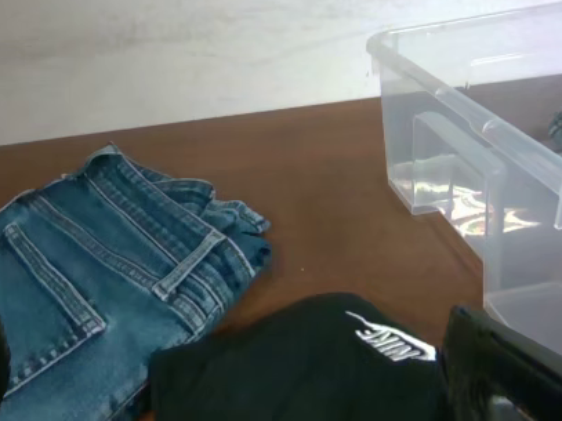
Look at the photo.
left or right of the gripper, the white logo at [398, 345]?
1) right
2) left
1
Up or down in my own frame, to aim at the black garment at [300, 367]?
1) down
2) up
1
Need to know: does aligning with the black garment at [300, 367] require a leftward move of the jaws?
1) Yes
2) No
2
How far above or below the gripper's pointing line does the white logo at [398, 345] sit in the in-hand camera?
1) 10 centimetres down
2) 10 centimetres up
1
How far is the pocket denim at [112, 262] from the end effector fingertips?
1) 5 centimetres
2) 2 centimetres
3) 25 centimetres
4) 12 centimetres
3
